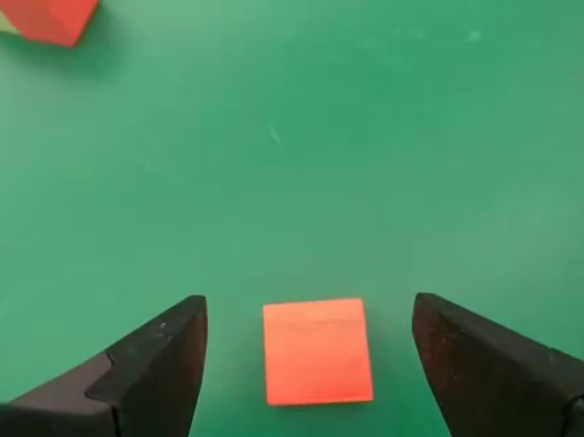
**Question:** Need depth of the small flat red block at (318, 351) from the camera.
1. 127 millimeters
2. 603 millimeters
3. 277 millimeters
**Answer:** 1. 127 millimeters

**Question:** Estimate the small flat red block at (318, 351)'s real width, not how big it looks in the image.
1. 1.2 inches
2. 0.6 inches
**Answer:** 1. 1.2 inches

